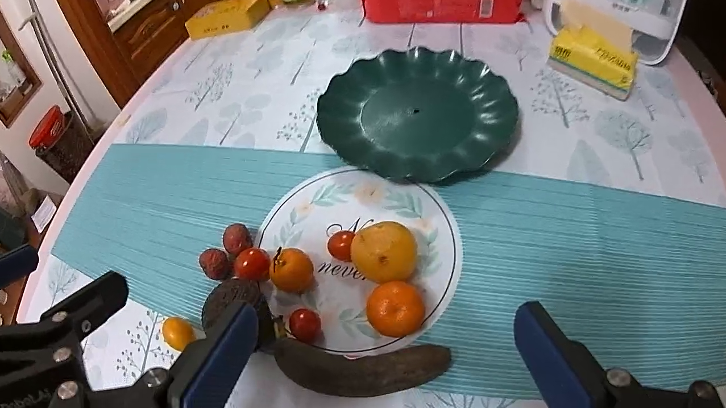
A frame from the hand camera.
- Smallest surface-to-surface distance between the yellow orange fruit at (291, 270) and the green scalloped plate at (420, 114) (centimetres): 11.1
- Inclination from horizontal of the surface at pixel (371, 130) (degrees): 1
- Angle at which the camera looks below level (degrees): 55
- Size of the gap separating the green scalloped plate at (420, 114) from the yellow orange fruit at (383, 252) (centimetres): 7.1
